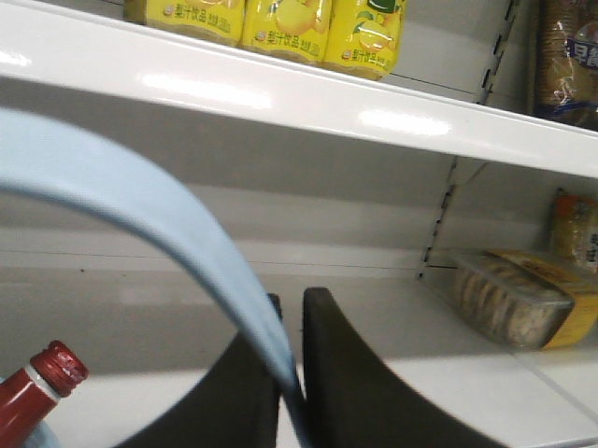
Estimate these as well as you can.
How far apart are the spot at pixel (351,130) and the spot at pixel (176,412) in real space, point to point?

Roughly 216 mm in a straight line.

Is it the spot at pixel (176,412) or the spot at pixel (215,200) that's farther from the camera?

The spot at pixel (215,200) sits farther back.

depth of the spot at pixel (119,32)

It's roughly 209 mm from the lens.

